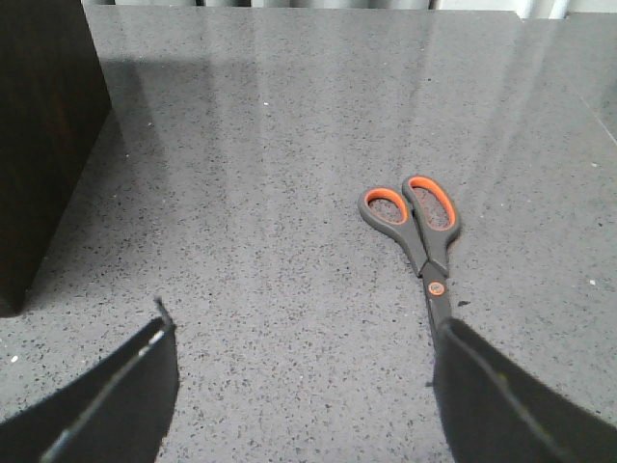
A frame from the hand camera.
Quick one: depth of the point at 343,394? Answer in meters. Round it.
0.28 meters
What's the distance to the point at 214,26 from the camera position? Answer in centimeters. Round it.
62 centimeters
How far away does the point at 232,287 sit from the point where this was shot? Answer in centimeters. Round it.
33 centimeters
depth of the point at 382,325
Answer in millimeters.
316 millimeters
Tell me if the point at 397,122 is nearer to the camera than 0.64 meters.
Yes
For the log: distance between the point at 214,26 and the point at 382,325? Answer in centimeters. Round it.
48 centimeters
